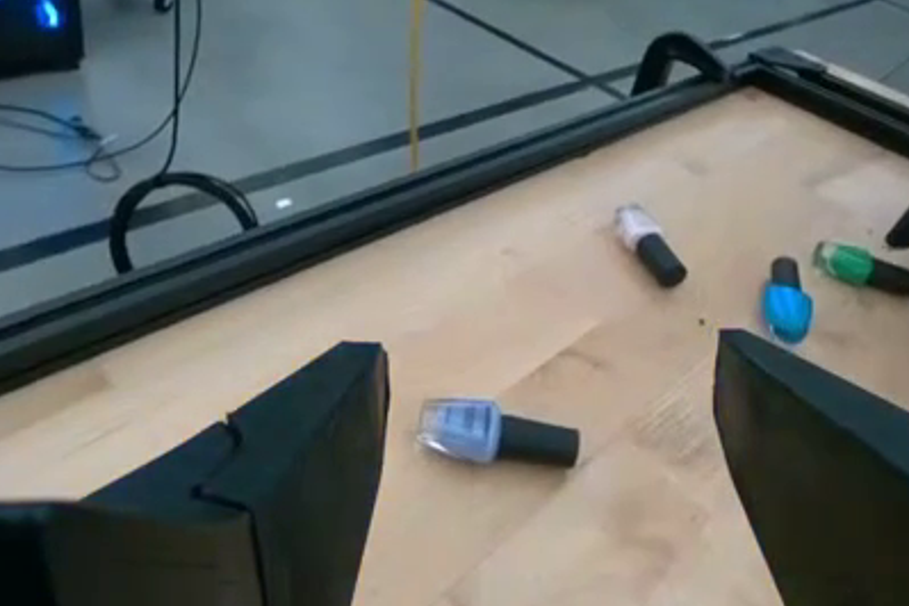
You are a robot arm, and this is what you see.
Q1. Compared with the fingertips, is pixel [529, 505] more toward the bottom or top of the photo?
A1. bottom

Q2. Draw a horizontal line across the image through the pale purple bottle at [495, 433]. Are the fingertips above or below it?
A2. above

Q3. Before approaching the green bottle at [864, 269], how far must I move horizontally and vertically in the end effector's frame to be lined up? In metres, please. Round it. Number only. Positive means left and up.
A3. [-0.22, -0.12]

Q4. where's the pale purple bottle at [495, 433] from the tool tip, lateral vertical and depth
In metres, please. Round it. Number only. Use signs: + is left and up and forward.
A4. [0.00, -0.12, 0.14]

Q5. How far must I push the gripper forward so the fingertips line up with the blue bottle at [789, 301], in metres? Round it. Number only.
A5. 0.26

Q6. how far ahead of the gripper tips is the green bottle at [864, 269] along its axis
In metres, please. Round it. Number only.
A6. 0.31

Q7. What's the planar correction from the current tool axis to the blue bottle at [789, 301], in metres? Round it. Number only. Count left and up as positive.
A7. [-0.15, -0.12]

